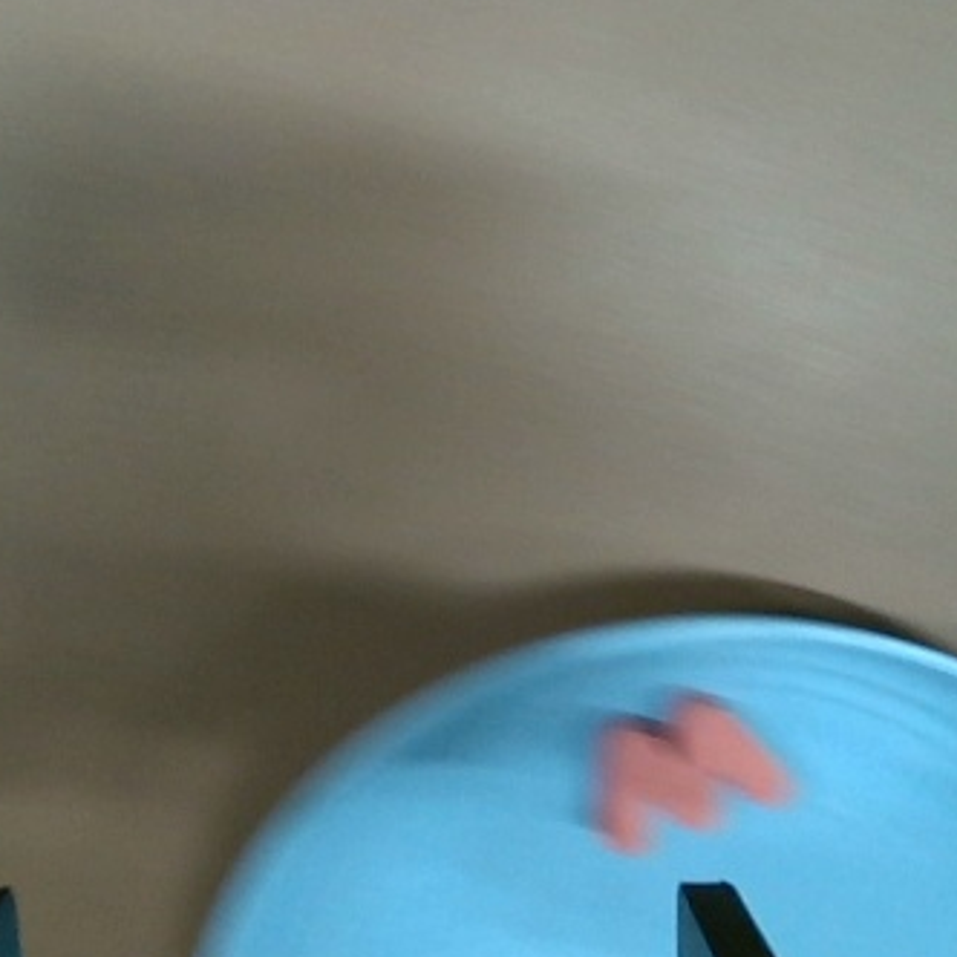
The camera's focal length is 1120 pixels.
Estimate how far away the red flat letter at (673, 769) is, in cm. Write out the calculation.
True size ≈ 3.3 cm
Edge pixels: (594, 797), (760, 739)
Apparent size = √((760 - 594)² + (797 - 739)²) = 176 px
Depth = focal length × true size / apparent size = 1120 × 3.3 / 176 = 21.0 cm
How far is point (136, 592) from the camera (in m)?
0.22
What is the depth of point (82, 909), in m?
0.23
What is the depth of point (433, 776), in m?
0.21
